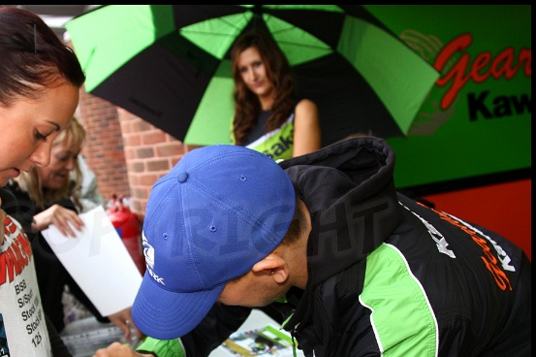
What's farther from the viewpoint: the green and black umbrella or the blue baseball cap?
the green and black umbrella

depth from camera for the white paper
approx. 4.9 feet

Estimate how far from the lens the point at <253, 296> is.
approx. 3.5 feet

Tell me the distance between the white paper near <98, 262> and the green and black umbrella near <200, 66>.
approx. 3.1 feet

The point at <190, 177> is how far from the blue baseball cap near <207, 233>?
approx. 0.3 feet

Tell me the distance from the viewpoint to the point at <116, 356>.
approx. 4.1 feet

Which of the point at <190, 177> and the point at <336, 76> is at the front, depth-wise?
the point at <190, 177>

